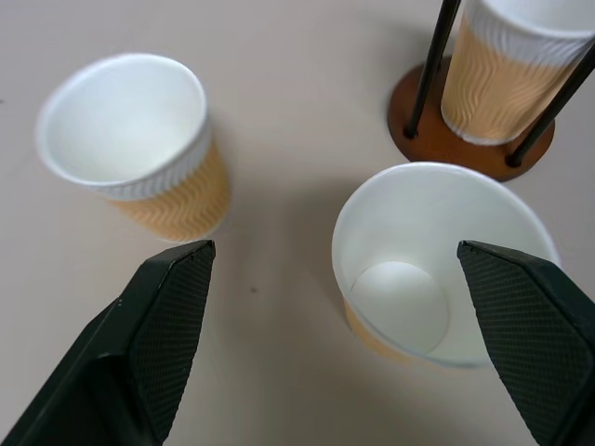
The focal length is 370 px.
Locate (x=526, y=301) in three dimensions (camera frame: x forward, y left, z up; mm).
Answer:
(74, -47, -16)

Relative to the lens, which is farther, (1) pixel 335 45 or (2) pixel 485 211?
(1) pixel 335 45

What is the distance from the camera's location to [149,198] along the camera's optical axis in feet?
0.54

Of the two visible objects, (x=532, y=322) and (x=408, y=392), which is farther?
(x=408, y=392)

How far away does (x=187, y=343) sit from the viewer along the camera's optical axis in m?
0.08

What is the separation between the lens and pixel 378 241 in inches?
7.25

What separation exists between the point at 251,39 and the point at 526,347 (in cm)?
29.3

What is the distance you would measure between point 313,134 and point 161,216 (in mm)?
120

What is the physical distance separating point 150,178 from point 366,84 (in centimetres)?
18.1

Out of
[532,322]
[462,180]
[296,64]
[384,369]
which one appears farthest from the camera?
[296,64]

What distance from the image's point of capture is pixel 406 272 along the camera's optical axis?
20.5 centimetres

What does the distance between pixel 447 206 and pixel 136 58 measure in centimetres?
16.3

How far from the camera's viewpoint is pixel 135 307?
65mm

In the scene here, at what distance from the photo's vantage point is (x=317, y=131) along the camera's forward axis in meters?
0.25

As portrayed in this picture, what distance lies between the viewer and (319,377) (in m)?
0.19

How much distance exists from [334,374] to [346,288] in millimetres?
69

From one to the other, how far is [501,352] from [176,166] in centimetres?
13.6

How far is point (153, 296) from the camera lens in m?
0.07

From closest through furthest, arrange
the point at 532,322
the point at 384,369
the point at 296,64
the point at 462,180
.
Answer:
the point at 532,322
the point at 462,180
the point at 384,369
the point at 296,64

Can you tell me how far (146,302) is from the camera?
6.6cm

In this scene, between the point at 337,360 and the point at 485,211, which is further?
the point at 337,360

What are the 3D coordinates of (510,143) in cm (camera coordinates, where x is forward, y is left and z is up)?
(23.0, -13.5, 5.1)

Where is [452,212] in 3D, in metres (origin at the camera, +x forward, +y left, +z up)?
(0.158, -0.067, 0.005)
